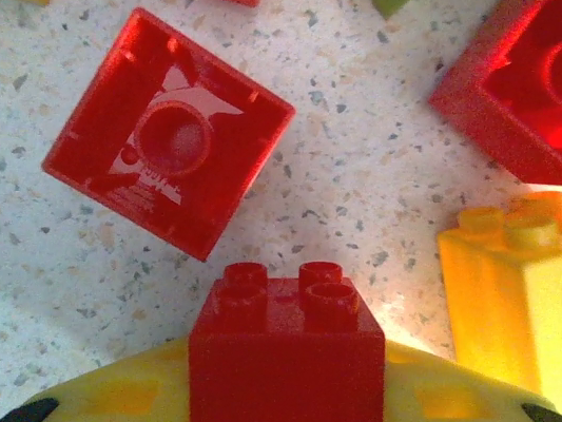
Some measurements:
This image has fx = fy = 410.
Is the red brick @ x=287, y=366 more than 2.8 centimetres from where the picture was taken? Yes.
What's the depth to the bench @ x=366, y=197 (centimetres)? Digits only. 9.9
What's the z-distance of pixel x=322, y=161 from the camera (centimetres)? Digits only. 9.7
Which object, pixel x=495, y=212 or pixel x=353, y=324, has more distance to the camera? pixel x=495, y=212
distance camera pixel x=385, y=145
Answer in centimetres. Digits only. 9.8
